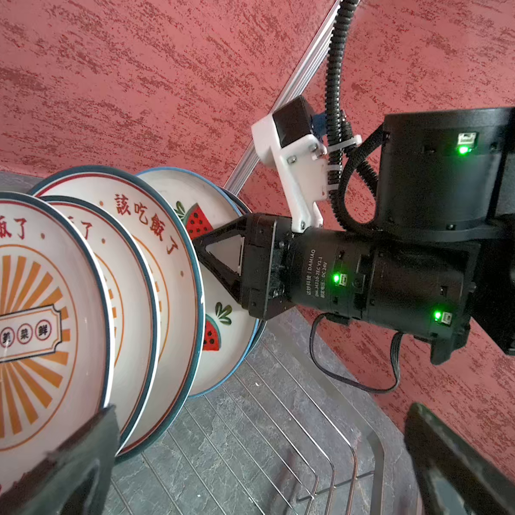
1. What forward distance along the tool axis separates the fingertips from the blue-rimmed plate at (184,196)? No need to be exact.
approx. 0.21 m
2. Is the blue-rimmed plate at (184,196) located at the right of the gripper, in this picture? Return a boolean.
false
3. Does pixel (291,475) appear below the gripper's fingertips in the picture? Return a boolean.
true
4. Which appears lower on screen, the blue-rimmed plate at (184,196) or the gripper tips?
the gripper tips
